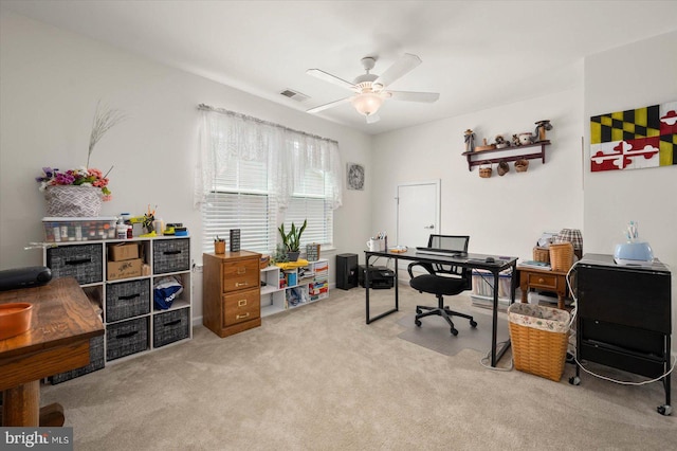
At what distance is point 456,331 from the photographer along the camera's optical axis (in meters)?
3.00

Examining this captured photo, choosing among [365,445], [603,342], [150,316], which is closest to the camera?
[365,445]

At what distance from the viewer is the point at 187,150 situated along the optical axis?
10.6 ft

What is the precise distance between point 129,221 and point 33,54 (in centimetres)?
148

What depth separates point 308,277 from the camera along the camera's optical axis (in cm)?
414

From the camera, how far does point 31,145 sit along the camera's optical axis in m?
2.34

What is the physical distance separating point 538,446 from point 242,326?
260 centimetres

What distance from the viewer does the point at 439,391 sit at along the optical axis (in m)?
2.06

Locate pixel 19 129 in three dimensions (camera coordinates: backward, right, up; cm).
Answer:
(-230, -250, 75)

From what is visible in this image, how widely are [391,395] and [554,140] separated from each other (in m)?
3.72

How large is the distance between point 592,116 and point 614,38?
654mm

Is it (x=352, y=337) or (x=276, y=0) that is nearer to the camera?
(x=276, y=0)

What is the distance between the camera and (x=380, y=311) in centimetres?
372

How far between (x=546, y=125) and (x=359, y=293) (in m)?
3.38

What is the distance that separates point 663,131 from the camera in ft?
8.36

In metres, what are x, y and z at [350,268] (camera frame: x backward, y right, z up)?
(-4.86, 0.20, -0.71)

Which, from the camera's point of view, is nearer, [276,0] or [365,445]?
[365,445]

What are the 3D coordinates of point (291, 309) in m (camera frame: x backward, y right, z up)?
(-3.84, -0.62, -1.10)

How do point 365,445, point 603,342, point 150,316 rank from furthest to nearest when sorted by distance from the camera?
point 150,316, point 603,342, point 365,445

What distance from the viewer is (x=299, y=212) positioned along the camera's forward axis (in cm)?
445

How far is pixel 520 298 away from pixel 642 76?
2489mm

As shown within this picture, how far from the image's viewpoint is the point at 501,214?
4.18m

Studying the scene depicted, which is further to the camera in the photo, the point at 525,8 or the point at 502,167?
the point at 502,167
